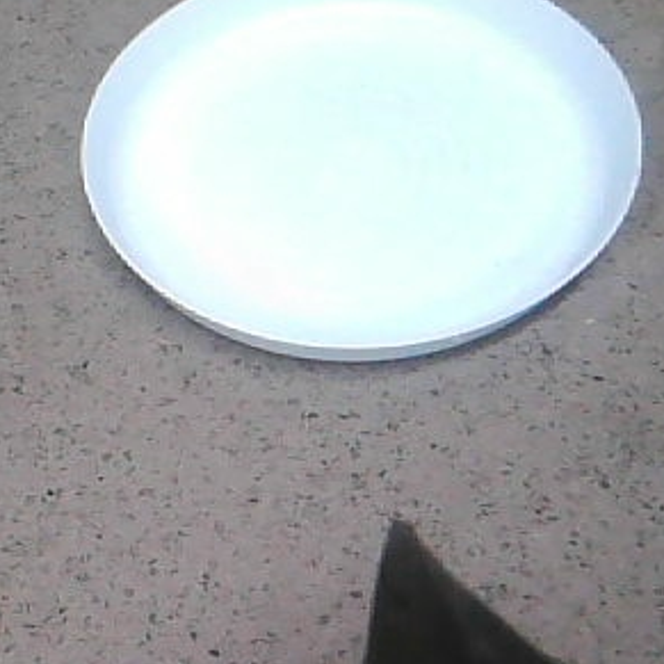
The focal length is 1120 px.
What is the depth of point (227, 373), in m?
0.350
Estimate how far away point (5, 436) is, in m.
0.345
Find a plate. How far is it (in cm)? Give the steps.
Position in the image: (352, 156)
Edge pixels: (83, 157), (640, 157)
Apparent size = 640 − 83 = 557 px
Actual size ≈ 18.2 cm
Depth = focal length × actual size ÷ apparent size = 1120 × 18.2 ÷ 557 = 36.6 cm
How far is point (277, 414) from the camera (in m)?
0.340
